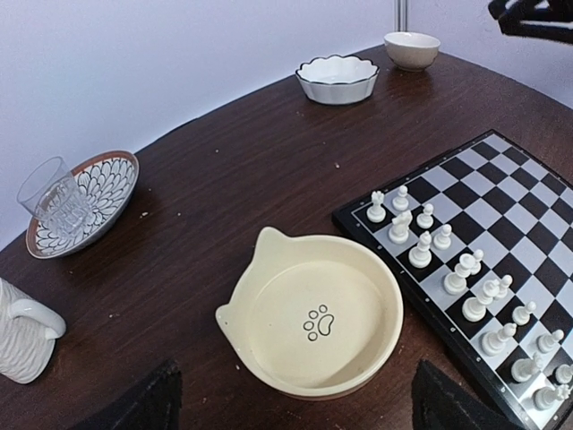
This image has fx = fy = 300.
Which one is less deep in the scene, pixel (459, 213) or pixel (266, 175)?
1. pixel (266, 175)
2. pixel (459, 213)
2. pixel (459, 213)
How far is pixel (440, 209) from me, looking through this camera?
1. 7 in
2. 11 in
2. 11 in
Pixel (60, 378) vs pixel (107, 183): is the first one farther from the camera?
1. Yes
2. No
2. No
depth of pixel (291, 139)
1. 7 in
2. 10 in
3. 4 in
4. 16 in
4. 16 in
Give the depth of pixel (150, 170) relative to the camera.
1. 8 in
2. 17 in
2. 17 in
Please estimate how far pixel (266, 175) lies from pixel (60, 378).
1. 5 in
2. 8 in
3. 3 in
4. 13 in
4. 13 in
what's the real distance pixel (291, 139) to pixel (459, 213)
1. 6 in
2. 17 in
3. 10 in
3. 10 in
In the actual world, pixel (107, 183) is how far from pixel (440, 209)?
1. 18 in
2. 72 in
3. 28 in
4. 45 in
1. 18 in
